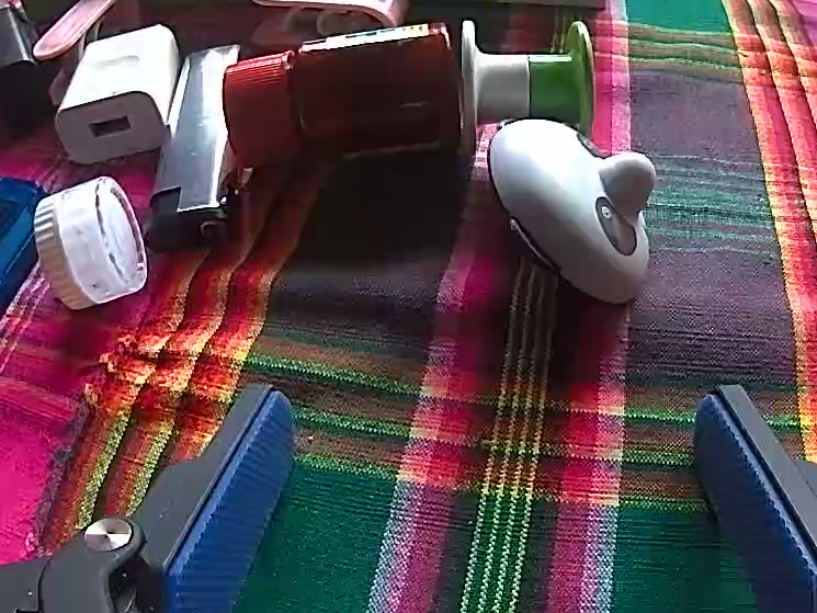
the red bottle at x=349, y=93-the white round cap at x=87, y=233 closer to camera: white round cap
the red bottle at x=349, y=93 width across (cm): 2.8
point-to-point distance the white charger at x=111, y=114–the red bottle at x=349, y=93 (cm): 7.3
